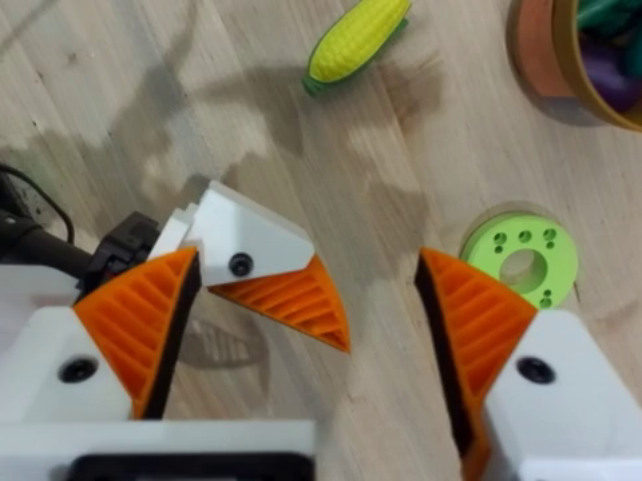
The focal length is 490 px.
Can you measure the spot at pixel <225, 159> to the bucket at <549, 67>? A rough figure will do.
23 centimeters.

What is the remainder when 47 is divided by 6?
The remainder when 47 is divided by 6 is 5.

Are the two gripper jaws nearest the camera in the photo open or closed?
The two nearest gripper jaws are open, with a gap between them.

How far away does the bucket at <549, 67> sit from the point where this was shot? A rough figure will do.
31 centimeters.

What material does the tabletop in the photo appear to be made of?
Wood

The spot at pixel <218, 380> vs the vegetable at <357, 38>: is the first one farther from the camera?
Yes.

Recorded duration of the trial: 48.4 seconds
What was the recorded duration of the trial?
48.4 seconds

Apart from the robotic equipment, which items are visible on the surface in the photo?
Toy corn, green disc with holes, filled pot

